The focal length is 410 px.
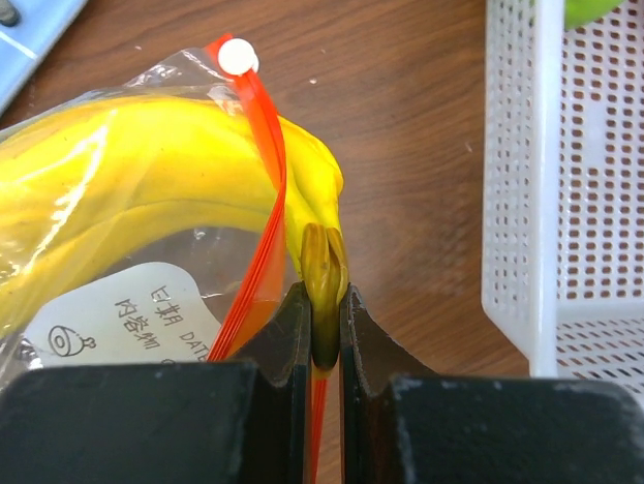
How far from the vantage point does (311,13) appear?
0.861 feet

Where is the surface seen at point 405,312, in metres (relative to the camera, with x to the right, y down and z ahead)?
(0.059, 0.049, 0.282)

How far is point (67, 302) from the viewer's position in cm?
14.8

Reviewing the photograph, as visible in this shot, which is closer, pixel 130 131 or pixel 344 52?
pixel 130 131

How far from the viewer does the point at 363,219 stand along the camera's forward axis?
27.4 cm

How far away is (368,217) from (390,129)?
0.06 m

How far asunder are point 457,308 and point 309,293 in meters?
0.20

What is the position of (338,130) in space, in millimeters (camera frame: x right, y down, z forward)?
(11, -73, 269)

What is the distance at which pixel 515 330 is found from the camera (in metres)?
0.23

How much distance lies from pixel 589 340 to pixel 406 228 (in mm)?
145

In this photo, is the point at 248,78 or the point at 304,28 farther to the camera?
the point at 304,28

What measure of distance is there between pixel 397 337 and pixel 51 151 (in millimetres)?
225

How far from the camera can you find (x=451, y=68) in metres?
0.28

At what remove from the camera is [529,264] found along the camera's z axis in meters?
0.19

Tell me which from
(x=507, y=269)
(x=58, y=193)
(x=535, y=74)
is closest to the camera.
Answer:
(x=58, y=193)

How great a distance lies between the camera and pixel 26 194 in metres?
0.14

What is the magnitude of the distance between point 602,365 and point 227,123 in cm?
25.1

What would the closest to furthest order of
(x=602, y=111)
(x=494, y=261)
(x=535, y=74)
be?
(x=535, y=74), (x=494, y=261), (x=602, y=111)

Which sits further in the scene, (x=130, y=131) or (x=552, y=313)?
(x=552, y=313)

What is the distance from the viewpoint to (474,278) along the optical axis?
0.962 ft

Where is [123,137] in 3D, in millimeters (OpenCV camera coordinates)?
(-69, -36, 142)

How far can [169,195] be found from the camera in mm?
152

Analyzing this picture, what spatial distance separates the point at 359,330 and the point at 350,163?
18.7 centimetres
